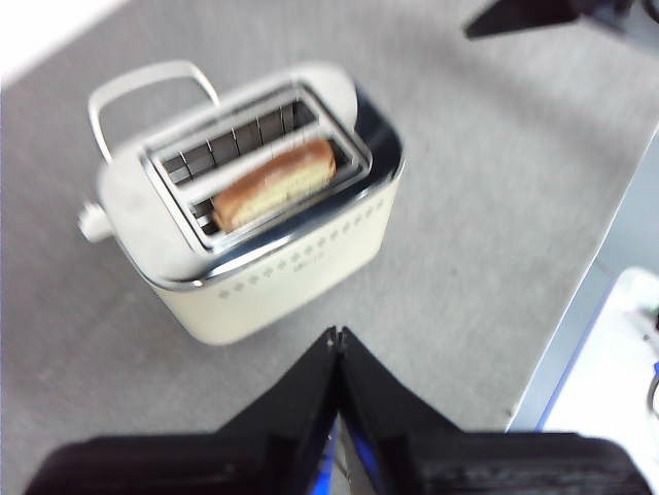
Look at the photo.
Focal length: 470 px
**Is the statement that the bread at (x=301, y=170) outsizes the toaster at (x=224, y=283) in real life untrue? Answer in JSON.**
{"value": "yes"}

**For the toaster at (x=224, y=283) to be deleted by the crop, which half of the frame should be trimmed off, right or left? Answer in JSON.**
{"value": "left"}

**Claim one says the toaster at (x=224, y=283) is the smaller object; claim two says the bread at (x=301, y=170) is the smaller object. Which is wrong, claim one or claim two? Answer in JSON.**
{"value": "claim one"}

**If this photo were flipped upside down, would the toaster at (x=224, y=283) appear above the bread at (x=301, y=170)? Answer in JSON.**
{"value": "yes"}

